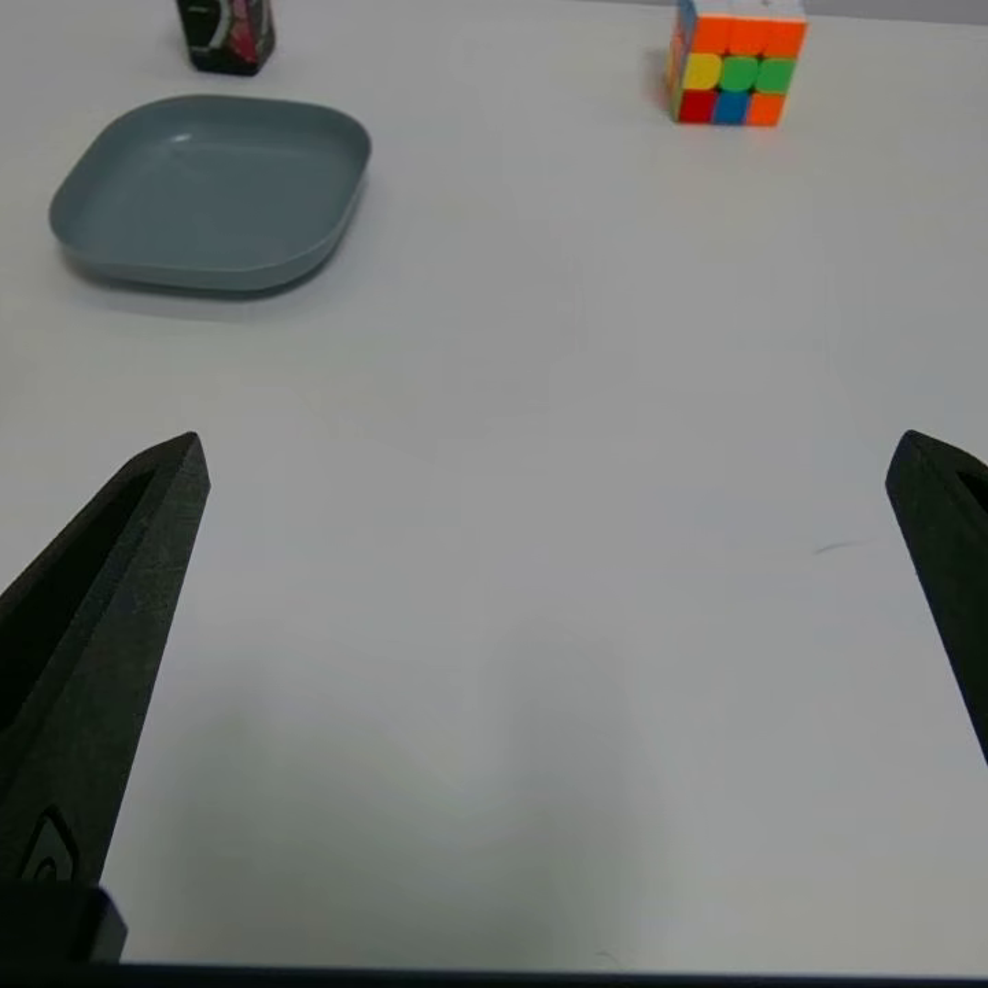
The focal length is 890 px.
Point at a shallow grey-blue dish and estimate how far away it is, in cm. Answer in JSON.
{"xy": [207, 194], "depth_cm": 42.9}
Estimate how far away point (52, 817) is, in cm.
7.4
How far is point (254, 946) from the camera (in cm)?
23.4
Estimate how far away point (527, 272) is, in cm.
40.1
